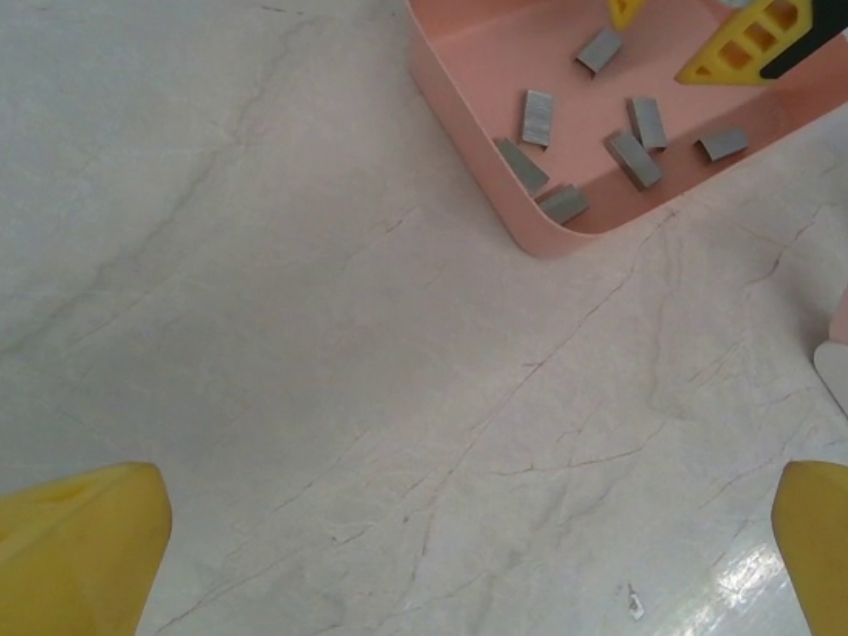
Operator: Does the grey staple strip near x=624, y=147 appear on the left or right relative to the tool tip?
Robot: Easy: right.
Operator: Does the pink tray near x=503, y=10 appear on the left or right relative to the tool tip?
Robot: Easy: right.
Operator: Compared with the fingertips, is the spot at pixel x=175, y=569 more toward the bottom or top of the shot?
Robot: The spot at pixel x=175, y=569 is closer to the bottom edge than the fingertips.
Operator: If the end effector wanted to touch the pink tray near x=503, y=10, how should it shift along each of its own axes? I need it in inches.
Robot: The gripper should go 1 in right, 2 in up and 10 in forward.
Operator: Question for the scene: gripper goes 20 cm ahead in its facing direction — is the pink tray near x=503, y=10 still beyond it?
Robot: yes
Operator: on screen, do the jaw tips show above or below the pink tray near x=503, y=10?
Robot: The jaw tips appear below the pink tray near x=503, y=10 in the 2D image.
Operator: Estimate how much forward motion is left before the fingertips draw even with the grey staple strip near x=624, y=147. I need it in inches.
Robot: Roughly 8 in.
